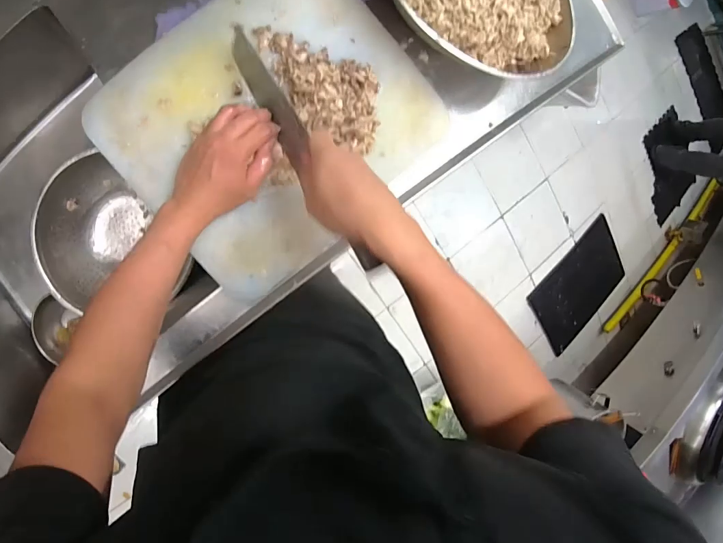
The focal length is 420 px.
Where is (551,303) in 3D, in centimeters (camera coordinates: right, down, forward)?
(86.1, 13.0, 175.6)

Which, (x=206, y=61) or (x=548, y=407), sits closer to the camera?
(x=548, y=407)

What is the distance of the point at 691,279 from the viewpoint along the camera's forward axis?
5.136 feet

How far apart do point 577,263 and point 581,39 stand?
1342 millimetres

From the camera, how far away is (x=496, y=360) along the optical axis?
14.09 inches

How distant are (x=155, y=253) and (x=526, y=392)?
1.255 feet

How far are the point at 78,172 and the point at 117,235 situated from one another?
170 mm

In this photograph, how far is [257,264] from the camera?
1.693 feet

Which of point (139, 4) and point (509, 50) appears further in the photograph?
point (509, 50)

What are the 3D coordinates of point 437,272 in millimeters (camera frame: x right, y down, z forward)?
(68, 1, 369)

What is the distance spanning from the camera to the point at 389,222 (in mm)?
372

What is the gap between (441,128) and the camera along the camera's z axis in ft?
1.83

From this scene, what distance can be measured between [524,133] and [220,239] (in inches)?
57.95

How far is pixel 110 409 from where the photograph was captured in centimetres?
29.0

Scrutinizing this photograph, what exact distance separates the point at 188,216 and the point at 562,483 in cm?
41.1

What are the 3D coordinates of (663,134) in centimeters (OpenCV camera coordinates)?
(179.3, -82.2, 190.2)

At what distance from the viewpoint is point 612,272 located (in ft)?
6.24

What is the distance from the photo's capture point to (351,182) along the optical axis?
1.251 feet

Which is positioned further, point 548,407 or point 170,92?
point 170,92

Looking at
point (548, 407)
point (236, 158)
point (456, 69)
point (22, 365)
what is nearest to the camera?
point (548, 407)

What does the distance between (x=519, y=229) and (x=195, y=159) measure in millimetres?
1477

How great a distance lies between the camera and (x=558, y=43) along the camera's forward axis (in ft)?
1.72

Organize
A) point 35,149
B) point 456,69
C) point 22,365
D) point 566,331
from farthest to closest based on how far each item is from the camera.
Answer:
point 566,331, point 35,149, point 22,365, point 456,69
